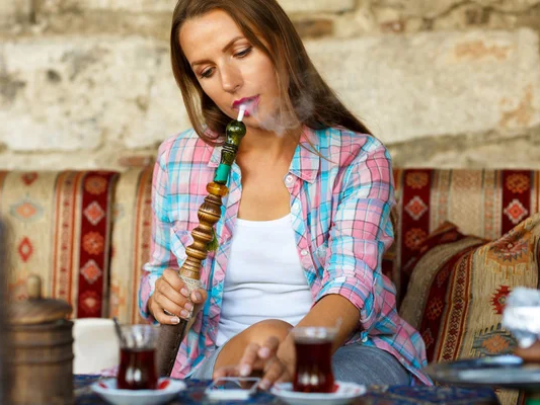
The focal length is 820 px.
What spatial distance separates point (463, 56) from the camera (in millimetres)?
2929

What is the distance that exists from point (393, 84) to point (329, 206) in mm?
1092

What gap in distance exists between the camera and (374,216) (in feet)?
6.36

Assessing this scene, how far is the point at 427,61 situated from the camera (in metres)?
2.95

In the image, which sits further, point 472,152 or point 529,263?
point 472,152

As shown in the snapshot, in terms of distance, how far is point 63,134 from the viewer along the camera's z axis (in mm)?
3145

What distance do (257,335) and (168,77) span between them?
5.65 ft

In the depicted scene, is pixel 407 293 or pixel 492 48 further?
pixel 492 48

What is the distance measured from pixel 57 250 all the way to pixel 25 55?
0.87 meters

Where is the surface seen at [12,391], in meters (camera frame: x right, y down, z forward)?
(-0.35, 0.25, 1.11)

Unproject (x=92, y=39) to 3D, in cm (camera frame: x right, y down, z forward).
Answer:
(-68, -62, 313)

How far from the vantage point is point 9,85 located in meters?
3.16

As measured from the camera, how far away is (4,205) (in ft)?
9.06

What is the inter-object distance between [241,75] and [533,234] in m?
0.94

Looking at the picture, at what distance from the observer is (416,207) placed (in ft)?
8.60

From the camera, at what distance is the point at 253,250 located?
2.00 m

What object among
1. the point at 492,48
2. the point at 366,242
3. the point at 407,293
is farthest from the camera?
the point at 492,48

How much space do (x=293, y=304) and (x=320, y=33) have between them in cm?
137

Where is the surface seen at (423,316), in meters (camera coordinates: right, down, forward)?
(0.44, 0.32, 2.32)

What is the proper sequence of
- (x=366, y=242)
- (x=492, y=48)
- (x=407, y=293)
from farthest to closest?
(x=492, y=48) → (x=407, y=293) → (x=366, y=242)

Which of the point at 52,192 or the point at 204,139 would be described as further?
the point at 52,192

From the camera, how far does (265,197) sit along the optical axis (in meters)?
2.07

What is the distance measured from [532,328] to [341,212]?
2.63 ft
